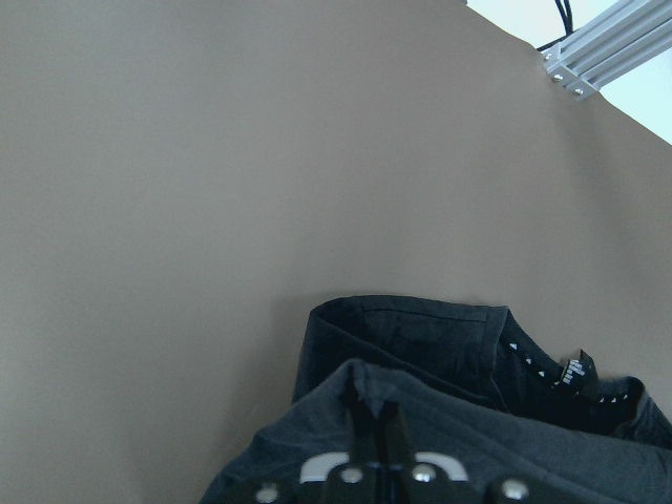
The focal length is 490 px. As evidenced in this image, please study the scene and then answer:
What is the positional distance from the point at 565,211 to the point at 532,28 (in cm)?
21.8

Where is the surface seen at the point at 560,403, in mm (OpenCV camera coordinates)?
(199, 139, 441)

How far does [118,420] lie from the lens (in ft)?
0.945

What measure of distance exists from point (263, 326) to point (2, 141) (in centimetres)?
19.7

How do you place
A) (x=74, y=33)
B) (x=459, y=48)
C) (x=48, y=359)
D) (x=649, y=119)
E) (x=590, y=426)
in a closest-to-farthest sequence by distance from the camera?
(x=48, y=359)
(x=74, y=33)
(x=590, y=426)
(x=459, y=48)
(x=649, y=119)

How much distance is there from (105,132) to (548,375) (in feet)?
1.343

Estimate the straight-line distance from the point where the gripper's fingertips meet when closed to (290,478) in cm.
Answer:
4.4

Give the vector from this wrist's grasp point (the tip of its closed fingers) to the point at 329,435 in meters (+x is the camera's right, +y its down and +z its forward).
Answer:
(-0.016, 0.007, 0.012)

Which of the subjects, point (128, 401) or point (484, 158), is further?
point (484, 158)

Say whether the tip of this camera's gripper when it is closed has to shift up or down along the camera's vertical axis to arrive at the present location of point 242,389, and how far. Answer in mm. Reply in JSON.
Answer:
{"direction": "down", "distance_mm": 33}

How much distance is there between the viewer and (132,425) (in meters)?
0.291

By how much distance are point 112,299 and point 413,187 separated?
0.833ft

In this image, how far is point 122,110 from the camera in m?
0.327

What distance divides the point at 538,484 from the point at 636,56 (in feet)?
1.717

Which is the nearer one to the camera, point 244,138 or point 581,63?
point 244,138

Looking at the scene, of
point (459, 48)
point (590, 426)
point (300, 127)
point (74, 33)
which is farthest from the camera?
point (459, 48)

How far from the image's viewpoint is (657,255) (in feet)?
1.862

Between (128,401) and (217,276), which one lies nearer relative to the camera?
(128,401)

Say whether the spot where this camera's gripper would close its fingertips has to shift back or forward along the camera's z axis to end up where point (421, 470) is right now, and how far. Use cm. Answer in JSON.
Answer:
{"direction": "back", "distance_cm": 4.7}

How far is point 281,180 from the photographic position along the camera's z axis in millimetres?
369

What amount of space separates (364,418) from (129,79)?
0.295 m

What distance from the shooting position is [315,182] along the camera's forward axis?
0.382 meters

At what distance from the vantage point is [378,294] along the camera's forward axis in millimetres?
385

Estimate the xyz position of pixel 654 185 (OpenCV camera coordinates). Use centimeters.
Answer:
(38.7, -8.1, 59.6)

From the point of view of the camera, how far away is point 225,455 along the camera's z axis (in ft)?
1.015

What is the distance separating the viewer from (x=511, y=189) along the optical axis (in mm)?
479

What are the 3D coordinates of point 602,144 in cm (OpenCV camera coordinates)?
(30.4, -12.4, 56.3)
